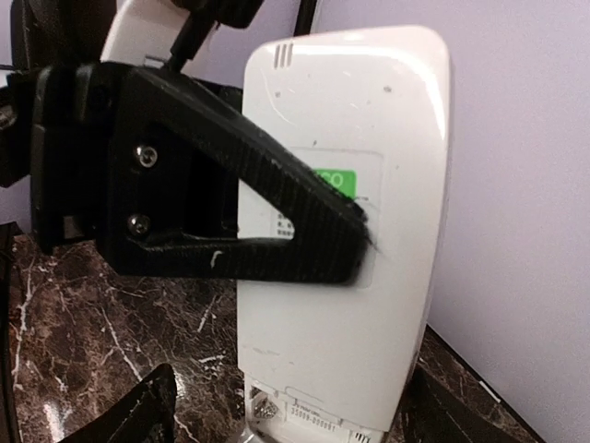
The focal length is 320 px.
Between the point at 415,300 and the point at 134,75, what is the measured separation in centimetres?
9.4

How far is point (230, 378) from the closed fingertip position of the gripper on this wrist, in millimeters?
380

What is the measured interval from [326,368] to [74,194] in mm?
95

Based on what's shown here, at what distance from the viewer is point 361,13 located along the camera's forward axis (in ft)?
1.863

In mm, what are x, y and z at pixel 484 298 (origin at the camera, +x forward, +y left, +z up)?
(486, -360, -138)

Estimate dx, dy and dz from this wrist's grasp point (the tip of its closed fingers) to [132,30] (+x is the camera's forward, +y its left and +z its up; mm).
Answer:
(1, 59, 124)

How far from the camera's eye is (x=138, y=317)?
466 millimetres

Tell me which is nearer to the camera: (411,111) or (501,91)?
(411,111)

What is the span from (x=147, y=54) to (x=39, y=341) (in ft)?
1.640

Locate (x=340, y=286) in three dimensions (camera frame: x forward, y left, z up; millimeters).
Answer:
(76, -13, -16)

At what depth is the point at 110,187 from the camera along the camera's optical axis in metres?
0.086

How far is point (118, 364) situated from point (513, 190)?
0.667 meters

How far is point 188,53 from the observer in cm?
10.6

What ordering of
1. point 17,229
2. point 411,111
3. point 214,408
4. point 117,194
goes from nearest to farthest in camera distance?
point 411,111 → point 117,194 → point 214,408 → point 17,229

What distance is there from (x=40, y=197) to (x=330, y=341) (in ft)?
0.324

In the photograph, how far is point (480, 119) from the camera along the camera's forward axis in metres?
0.437

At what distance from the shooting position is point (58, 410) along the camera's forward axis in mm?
302

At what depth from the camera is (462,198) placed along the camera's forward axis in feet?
1.635

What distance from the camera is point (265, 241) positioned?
0.258 ft

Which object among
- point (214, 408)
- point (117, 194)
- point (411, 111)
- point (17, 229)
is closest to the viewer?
point (411, 111)

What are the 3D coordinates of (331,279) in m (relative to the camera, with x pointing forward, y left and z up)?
(0.071, -0.010, -0.013)

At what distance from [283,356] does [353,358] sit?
0.023m

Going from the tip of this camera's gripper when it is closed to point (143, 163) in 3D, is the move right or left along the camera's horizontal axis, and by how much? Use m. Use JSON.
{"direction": "left", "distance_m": 0.041}

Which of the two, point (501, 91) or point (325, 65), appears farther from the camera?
point (501, 91)

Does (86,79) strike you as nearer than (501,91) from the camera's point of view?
Yes

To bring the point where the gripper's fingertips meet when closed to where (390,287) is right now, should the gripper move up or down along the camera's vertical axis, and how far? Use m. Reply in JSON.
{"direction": "up", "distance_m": 0.037}

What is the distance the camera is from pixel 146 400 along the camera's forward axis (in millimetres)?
71
